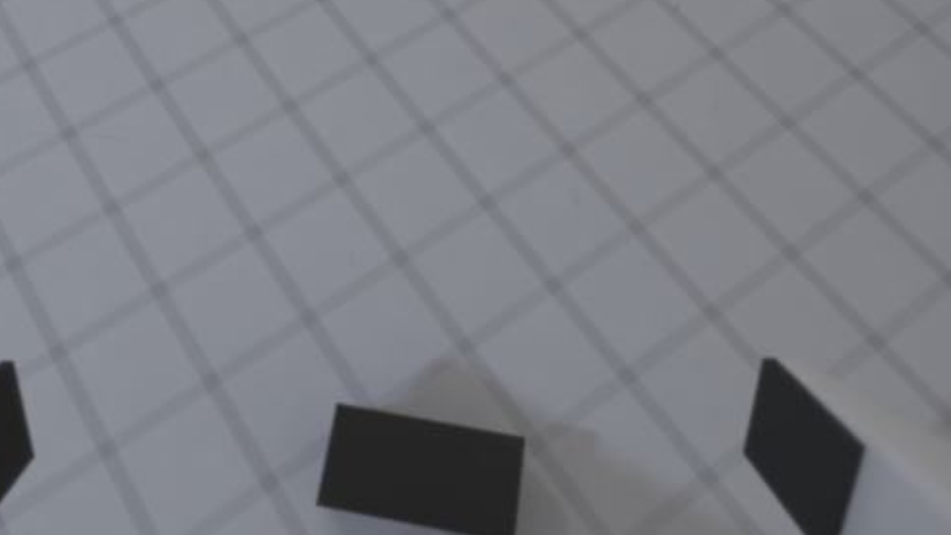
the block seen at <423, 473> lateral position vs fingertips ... 0.7 cm right.
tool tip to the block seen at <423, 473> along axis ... 2.7 cm.
